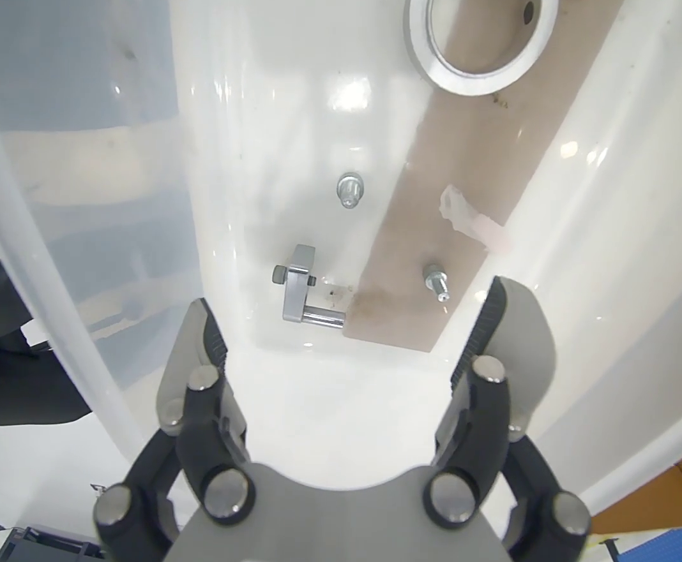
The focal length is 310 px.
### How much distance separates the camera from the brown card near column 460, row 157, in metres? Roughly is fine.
I'd estimate 0.14 metres.

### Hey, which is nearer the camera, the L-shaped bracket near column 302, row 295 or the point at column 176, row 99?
The point at column 176, row 99 is closer.

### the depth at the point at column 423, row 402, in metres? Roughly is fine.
Roughly 0.25 metres from the viewpoint.

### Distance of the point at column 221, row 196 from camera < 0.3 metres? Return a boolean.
true

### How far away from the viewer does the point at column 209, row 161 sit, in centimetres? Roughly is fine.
14 centimetres.

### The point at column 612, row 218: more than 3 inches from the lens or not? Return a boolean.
true

